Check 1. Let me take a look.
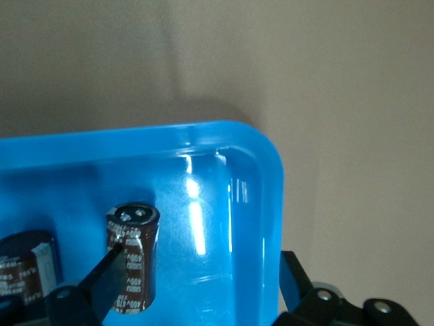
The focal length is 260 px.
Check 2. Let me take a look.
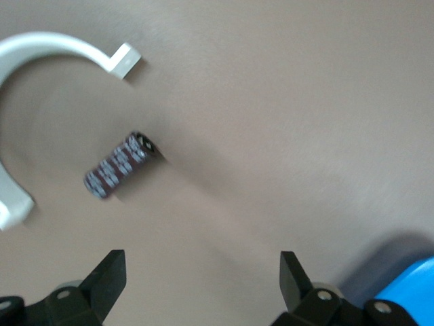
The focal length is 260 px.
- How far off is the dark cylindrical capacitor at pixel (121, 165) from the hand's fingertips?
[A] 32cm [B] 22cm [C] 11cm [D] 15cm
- [C]
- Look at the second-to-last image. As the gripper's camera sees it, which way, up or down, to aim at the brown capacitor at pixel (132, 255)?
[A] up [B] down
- [A]
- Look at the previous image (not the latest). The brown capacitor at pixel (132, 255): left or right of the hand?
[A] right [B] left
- [B]
